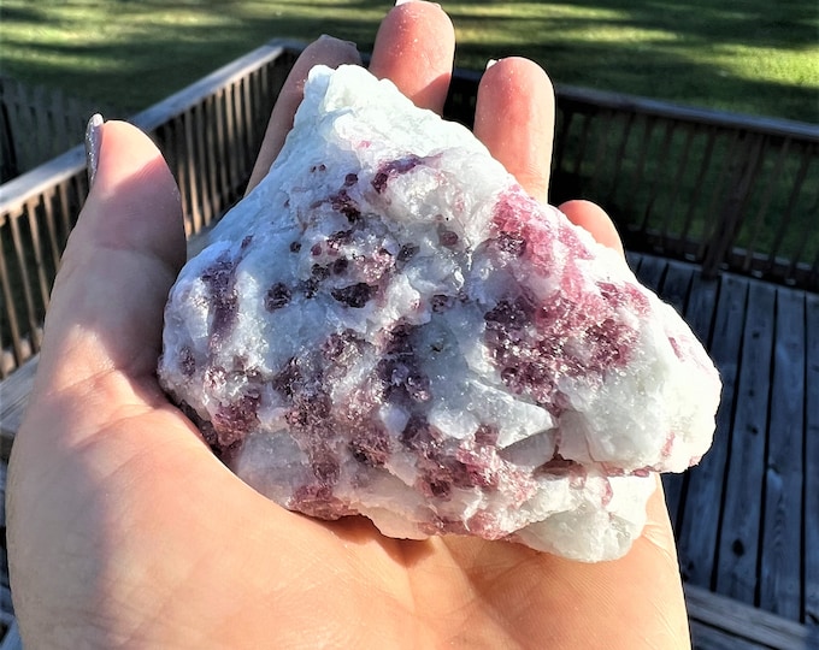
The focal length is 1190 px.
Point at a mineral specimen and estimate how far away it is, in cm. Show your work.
Location: (429, 341)
Endpoints: (217, 230), (684, 466)
Size in pixels = sqrt((684 - 217)^2 + (466 - 230)^2) = 523 px
Real size ≈ 9.3 cm
Distance from the camera = focal length * real size / size in pixels = 1190 * 9.3 / 523 = 21.2 cm
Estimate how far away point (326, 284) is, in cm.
21.5
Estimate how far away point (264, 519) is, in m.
0.208
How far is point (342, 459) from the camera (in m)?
0.214
